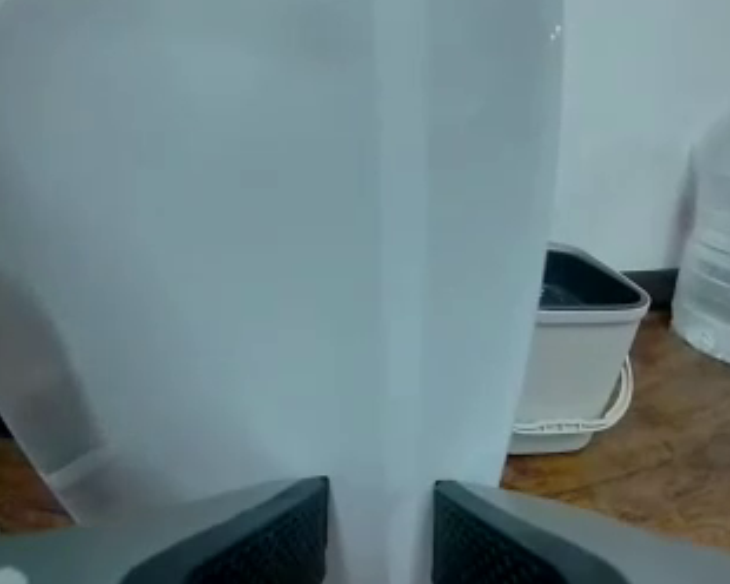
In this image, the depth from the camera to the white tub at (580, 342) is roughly 28.5 cm.
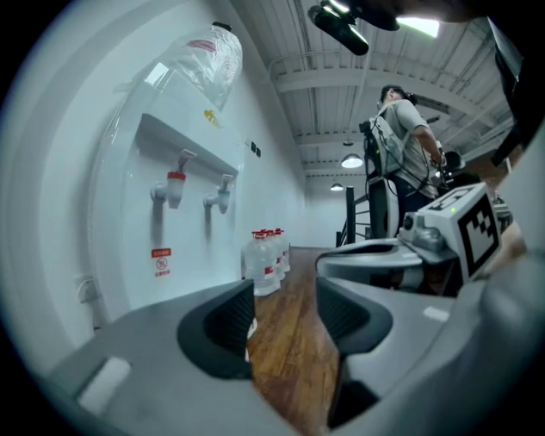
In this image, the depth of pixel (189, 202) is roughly 21.1 cm.
